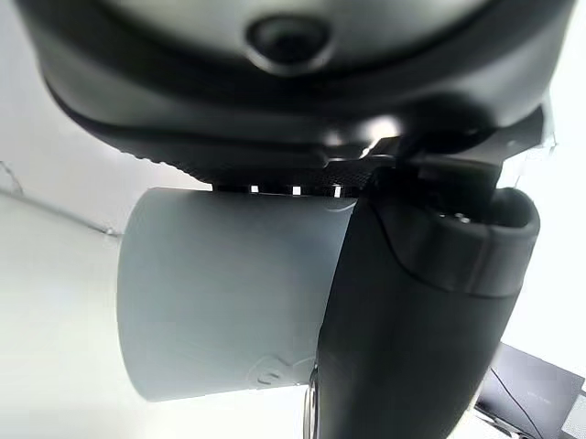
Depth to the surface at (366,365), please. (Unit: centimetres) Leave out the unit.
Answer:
6.6
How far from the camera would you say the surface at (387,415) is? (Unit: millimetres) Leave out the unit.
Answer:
67
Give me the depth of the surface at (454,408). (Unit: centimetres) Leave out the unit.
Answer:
6.4
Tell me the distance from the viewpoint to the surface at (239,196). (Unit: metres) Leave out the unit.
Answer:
0.092
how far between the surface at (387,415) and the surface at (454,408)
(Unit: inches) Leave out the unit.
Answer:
0.6
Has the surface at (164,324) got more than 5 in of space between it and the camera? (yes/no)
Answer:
No
